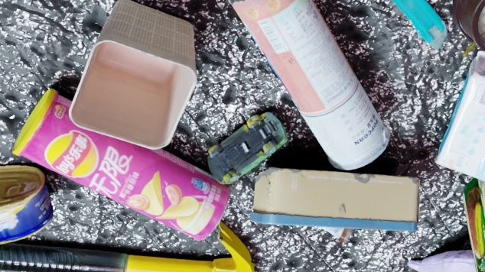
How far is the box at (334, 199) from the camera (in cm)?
74.1
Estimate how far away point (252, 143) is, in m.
0.719
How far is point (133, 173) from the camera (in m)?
0.678
